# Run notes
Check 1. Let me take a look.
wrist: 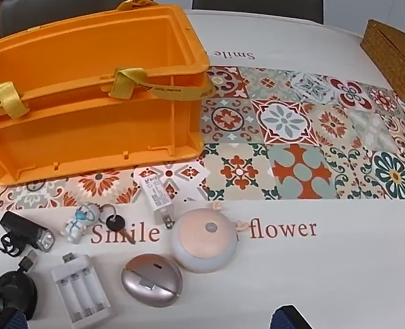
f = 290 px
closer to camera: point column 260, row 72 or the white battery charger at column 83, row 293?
The white battery charger at column 83, row 293.
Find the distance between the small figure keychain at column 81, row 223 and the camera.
Estimated at 30.6 centimeters.
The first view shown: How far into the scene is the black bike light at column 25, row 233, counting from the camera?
Roughly 28.1 centimeters.
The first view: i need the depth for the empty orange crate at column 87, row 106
Looks like 28.1 centimeters.
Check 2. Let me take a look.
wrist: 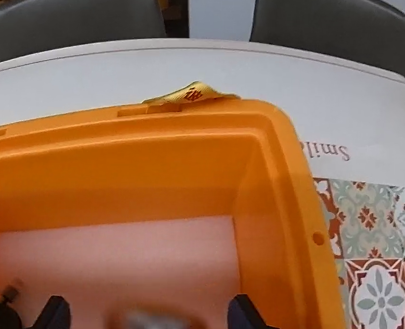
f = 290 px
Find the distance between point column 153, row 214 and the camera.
Somewhere near 26.5 centimeters.
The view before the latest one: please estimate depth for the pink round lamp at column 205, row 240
Maybe 29.0 centimeters.
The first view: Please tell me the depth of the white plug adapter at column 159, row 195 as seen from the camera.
Close to 31.6 centimeters.
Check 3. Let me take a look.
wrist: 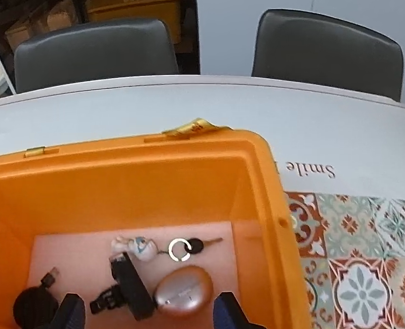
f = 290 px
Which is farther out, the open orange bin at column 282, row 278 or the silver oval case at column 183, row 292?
The silver oval case lies farther out.
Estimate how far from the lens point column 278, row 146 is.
Looks like 46.6 centimeters.
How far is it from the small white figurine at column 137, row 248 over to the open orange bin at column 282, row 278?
It's about 17.2 centimeters.
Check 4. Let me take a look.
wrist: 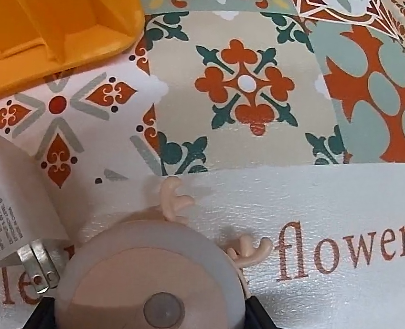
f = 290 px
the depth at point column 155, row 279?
Close to 8.7 centimeters.
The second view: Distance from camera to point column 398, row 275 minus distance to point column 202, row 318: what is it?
Around 4.5 centimeters deeper.
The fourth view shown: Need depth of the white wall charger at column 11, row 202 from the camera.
Depth: 8.2 centimeters.
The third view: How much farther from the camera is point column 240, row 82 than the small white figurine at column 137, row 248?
It's 29.3 centimeters farther away.
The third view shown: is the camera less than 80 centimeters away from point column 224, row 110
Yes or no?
yes
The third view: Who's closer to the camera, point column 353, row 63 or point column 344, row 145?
Point column 344, row 145 is closest.
